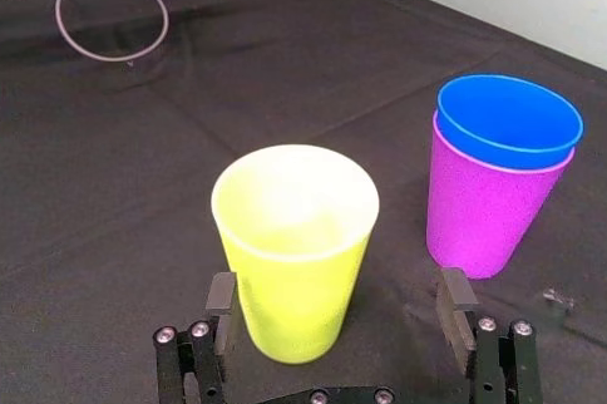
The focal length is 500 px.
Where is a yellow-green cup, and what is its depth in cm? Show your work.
Position in the image: (295, 206)
Opposite edges: (278, 145), (335, 338)
Apparent span = sqrt((335 - 278)^2 + (338 - 145)^2) = 201 px
Real span ≈ 8.9 cm
Distance = focal length * real span / apparent span = 500 * 8.9 / 201 = 22.1 cm
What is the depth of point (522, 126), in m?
0.255
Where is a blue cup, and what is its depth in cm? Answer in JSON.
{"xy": [504, 121], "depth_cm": 26.0}
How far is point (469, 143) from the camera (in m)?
0.209
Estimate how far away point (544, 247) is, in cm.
27.9
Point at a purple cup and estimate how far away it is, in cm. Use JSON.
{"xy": [484, 206], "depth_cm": 22.1}
